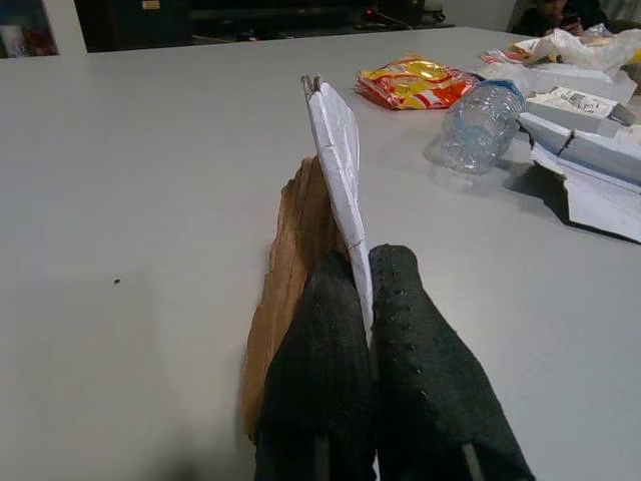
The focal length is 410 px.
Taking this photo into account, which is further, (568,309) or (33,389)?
(568,309)

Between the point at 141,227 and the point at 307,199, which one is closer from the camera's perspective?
the point at 307,199

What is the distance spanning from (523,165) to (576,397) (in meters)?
0.210

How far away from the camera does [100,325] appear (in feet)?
0.494

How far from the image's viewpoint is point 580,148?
0.857 ft

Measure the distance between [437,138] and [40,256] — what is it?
11.36 inches

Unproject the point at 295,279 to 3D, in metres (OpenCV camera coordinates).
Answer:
(-0.008, 0.011, 0.116)

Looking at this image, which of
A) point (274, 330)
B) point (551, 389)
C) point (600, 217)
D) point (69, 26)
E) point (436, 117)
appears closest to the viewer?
point (274, 330)

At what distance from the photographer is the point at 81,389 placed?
0.128m

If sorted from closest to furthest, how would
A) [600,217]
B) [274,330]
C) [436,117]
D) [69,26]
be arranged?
[274,330], [600,217], [436,117], [69,26]

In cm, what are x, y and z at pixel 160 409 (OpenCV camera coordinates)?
(-4.9, 5.1, 12.5)

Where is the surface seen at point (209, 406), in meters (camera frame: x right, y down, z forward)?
(-0.035, 0.051, 0.127)

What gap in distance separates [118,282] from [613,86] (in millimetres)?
548

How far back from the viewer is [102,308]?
157 mm

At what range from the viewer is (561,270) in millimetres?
201

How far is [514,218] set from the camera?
0.788 feet

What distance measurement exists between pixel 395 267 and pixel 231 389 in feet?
0.262

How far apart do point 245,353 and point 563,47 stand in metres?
0.568

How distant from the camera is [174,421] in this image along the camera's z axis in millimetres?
122

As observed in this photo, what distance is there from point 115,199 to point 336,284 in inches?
7.62

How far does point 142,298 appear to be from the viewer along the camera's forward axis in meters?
0.164

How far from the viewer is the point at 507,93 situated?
0.999 feet

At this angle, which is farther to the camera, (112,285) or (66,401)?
(112,285)
